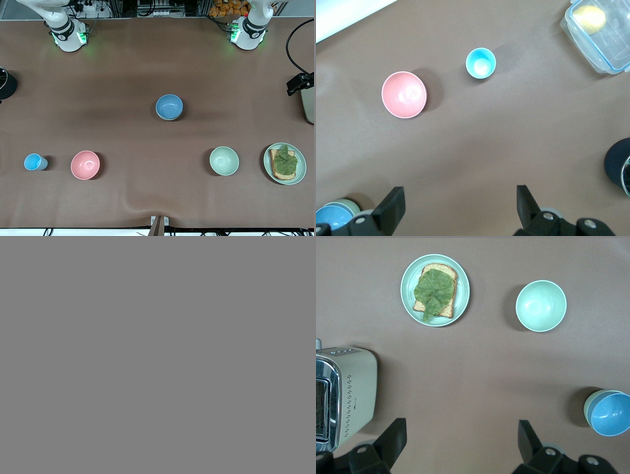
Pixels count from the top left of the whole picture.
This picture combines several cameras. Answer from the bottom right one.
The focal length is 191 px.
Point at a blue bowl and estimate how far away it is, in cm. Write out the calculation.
Pixel: (611, 414)
Opposite edges: (606, 390), (606, 436)
Size in the image = 436 − 390 = 46 px
Physical size ≈ 13.3 cm
Depth = focal length × physical size / size in the image = 191 × 13.3 / 46 = 55.2 cm
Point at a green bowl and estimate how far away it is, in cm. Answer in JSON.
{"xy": [587, 407], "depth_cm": 55.0}
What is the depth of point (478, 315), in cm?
57.0
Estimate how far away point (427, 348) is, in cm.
59.3
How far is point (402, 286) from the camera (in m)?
0.544
